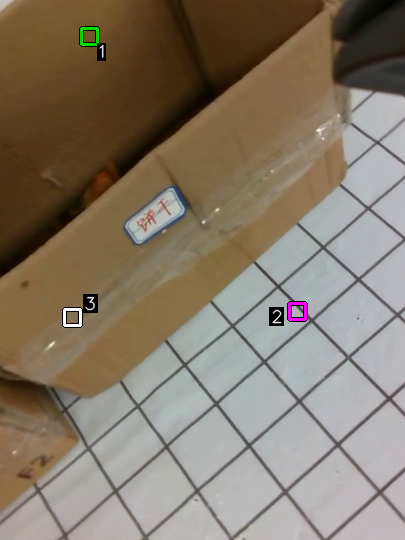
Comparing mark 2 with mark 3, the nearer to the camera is mark 3.
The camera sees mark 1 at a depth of 452 mm.
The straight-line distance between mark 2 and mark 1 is 261 mm.
